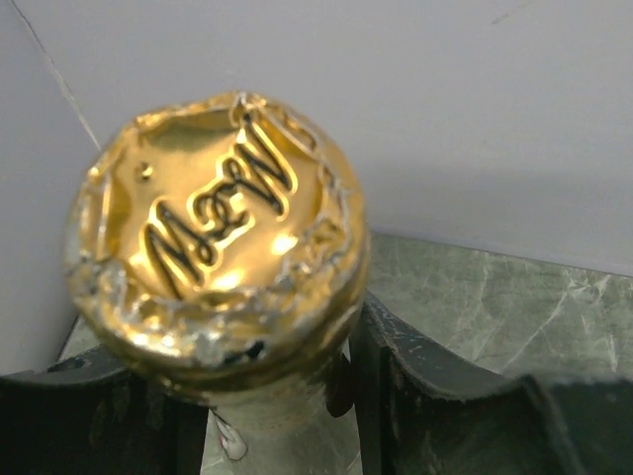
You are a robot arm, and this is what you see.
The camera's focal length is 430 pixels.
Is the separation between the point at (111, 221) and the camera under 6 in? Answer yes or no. yes
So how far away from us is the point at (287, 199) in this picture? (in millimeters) 70
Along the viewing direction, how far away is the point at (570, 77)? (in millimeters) 246
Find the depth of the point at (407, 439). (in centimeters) 6.5
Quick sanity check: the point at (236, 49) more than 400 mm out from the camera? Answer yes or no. no
